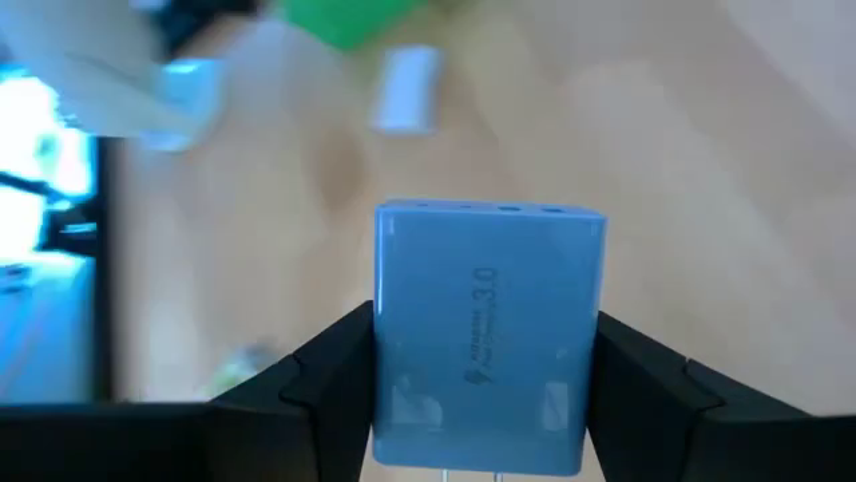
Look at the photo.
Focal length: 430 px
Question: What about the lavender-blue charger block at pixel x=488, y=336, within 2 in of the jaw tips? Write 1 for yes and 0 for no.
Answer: 1

